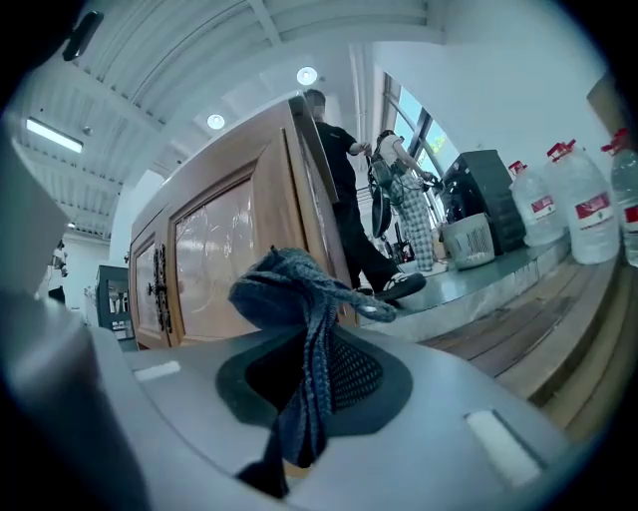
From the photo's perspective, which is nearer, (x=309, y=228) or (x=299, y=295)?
(x=299, y=295)

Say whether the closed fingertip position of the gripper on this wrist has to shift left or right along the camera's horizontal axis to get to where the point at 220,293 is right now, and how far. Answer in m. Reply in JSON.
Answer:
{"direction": "left", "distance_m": 0.110}

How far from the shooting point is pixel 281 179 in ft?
0.472

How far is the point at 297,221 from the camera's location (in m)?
0.134

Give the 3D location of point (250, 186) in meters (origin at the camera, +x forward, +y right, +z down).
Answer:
(0.161, -0.081, -0.075)

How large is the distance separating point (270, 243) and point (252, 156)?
11.8 cm

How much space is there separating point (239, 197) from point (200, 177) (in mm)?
105

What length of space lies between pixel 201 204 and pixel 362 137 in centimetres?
637.6

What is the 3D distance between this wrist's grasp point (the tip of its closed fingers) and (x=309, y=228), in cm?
7.7

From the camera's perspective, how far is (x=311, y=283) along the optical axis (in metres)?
0.090

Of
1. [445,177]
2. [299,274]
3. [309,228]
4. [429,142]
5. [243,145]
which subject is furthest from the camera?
[429,142]

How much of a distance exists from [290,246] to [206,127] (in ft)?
23.267

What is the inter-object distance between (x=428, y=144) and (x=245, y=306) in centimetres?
420.6

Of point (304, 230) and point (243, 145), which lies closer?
point (304, 230)

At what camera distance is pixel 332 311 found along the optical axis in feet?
0.288

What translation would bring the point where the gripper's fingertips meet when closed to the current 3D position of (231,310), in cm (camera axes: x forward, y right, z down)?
(4.3, -9.2, 1.6)

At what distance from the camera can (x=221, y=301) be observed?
15.4cm

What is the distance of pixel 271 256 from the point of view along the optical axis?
0.097 meters

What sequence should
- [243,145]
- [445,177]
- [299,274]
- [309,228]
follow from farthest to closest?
[445,177] → [243,145] → [309,228] → [299,274]

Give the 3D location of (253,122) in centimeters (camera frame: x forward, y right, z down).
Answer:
(17.6, -9.9, -19.2)

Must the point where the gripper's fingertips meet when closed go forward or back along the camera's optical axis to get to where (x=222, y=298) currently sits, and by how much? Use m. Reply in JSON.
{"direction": "forward", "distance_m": 0.048}

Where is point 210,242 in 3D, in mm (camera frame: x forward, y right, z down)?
(169, -139, -10)

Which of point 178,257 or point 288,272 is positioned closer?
point 288,272

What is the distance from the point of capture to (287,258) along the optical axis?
9.6 centimetres

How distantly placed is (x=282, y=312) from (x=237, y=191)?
154mm

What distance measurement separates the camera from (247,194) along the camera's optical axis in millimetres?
161

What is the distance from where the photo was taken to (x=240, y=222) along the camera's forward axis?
0.519 feet
